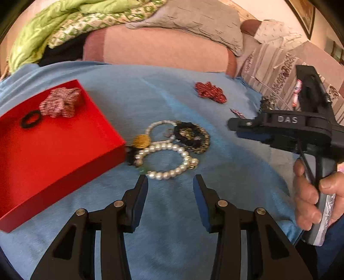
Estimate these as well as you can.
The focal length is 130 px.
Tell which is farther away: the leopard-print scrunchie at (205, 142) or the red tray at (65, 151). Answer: The leopard-print scrunchie, it's more distant.
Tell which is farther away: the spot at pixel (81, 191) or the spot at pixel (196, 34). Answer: The spot at pixel (196, 34), it's more distant.
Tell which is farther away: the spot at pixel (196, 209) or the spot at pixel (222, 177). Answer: The spot at pixel (222, 177), it's more distant.
